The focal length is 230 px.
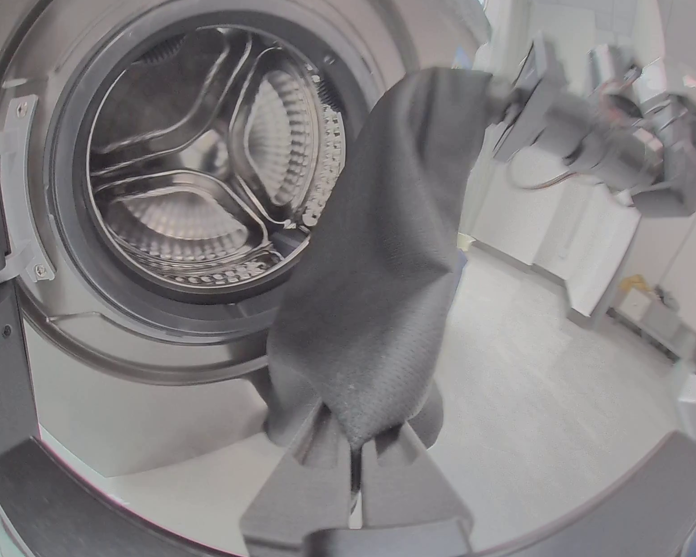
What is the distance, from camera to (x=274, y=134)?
1.369 feet

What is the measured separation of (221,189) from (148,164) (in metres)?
0.14

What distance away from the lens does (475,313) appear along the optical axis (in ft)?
3.47

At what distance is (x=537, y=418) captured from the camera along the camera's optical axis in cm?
54.9

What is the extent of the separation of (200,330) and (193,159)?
0.31 metres

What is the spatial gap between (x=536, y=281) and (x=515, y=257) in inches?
12.20

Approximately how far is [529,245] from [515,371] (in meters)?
1.66

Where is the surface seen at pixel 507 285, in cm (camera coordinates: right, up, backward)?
(117.5, -7.3, -152.6)

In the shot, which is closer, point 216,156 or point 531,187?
point 216,156

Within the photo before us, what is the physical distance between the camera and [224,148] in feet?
1.16

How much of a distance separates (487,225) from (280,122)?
2.26 m

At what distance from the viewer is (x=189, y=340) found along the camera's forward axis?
211mm

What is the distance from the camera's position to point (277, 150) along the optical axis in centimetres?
44.2

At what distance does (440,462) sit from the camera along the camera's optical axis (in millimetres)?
426

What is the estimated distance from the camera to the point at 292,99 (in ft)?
1.31

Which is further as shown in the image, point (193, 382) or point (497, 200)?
point (497, 200)

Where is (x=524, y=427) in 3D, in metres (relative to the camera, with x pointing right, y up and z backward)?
(0.510, -0.451, -0.518)

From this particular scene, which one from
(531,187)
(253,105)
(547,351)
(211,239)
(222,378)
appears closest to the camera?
(222,378)

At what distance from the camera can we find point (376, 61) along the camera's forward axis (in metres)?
0.17

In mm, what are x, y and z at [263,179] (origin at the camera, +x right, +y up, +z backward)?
(-180, 207, -452)

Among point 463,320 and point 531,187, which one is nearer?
point 463,320

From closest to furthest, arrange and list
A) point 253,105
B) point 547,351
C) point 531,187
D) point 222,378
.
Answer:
point 222,378
point 253,105
point 547,351
point 531,187

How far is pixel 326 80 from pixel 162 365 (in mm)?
353
